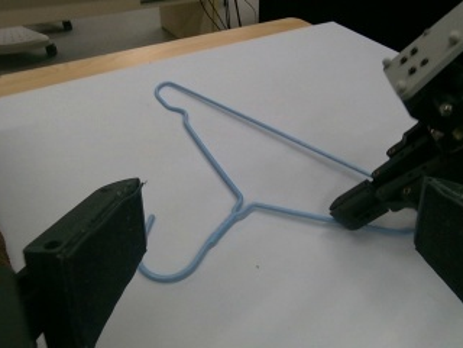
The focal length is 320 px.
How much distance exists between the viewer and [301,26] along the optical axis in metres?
0.633

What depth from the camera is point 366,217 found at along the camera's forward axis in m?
0.238

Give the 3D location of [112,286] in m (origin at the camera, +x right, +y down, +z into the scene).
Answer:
(-0.029, 0.027, 0.078)

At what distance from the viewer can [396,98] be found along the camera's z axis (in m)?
0.423

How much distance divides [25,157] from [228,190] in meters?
0.193

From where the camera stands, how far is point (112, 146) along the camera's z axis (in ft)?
1.052

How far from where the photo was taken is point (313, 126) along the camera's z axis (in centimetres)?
36.5

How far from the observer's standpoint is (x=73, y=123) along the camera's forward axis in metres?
0.343

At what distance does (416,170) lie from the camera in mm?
206

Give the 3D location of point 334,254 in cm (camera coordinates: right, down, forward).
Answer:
(8.3, 6.4, 24.6)

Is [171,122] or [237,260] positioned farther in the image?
[171,122]

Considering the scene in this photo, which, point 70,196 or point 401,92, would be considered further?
point 70,196

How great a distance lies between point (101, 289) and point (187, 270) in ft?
0.534

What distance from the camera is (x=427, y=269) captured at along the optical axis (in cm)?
23.9

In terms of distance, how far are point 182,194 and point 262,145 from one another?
10.5cm

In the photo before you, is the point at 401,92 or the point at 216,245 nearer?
the point at 401,92

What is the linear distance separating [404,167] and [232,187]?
143mm
